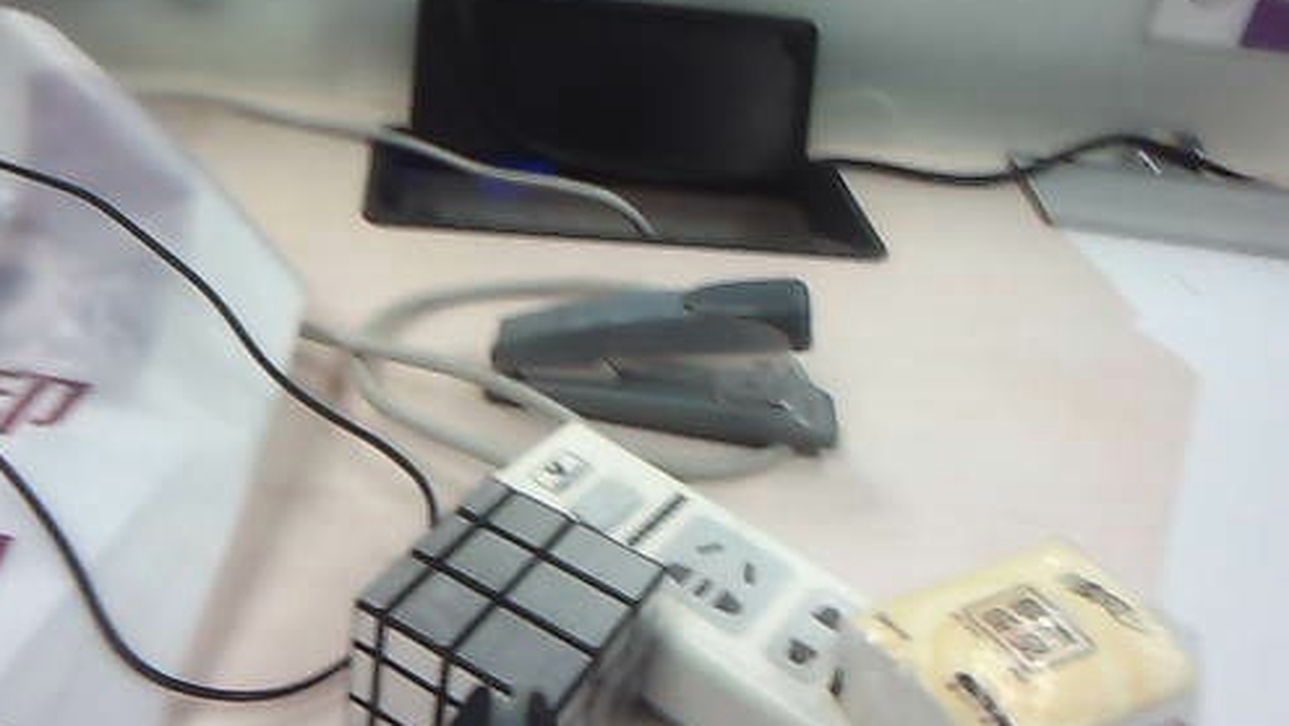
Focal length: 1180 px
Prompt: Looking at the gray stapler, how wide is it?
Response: 5.4 centimetres

